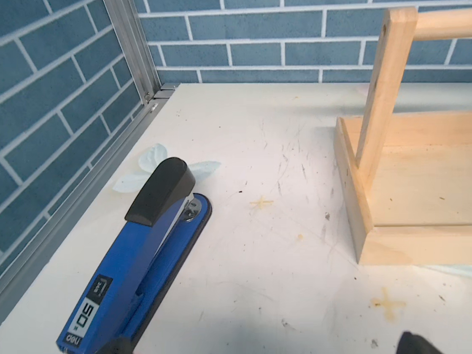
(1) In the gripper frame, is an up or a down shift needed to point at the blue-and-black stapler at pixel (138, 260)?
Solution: Down.
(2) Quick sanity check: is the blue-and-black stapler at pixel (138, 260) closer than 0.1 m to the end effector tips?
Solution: No.
